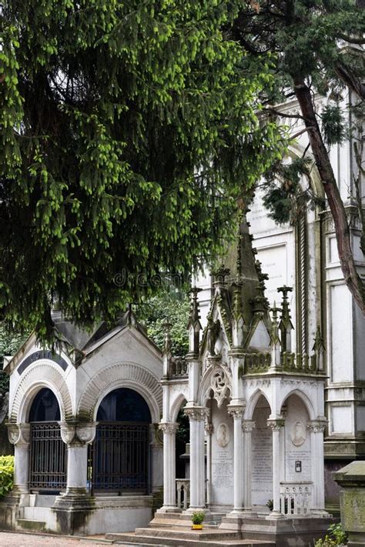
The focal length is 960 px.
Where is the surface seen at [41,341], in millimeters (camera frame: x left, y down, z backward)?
(2374, 1145, -16281)

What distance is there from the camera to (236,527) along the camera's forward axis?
19.6m

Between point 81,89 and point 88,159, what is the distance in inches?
76.1

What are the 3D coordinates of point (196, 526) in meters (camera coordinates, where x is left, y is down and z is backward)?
(-0.30, 5.31, -20.22)

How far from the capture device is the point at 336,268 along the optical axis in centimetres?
2511

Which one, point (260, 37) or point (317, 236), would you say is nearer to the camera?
point (260, 37)

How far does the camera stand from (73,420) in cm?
2350

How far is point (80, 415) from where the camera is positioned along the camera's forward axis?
2359cm

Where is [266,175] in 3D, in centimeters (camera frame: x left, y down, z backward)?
(-180, -209, -2059)

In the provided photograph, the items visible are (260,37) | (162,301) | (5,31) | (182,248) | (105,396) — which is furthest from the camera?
(162,301)

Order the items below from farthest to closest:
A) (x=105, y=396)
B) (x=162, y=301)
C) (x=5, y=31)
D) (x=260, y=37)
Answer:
(x=162, y=301) → (x=105, y=396) → (x=260, y=37) → (x=5, y=31)

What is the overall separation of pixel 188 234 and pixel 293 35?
4944 mm

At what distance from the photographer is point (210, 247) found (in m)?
16.2

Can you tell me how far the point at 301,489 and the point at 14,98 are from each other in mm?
10988

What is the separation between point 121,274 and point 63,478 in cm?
987

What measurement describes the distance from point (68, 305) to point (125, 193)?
7.26ft

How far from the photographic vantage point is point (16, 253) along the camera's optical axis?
15.1 meters

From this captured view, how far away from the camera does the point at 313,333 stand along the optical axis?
2564 cm

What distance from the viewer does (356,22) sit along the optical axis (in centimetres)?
1761

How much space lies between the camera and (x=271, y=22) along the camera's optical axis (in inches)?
779

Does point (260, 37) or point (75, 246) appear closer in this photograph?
point (75, 246)

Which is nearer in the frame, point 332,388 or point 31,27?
point 31,27

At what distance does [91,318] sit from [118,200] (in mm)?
2976
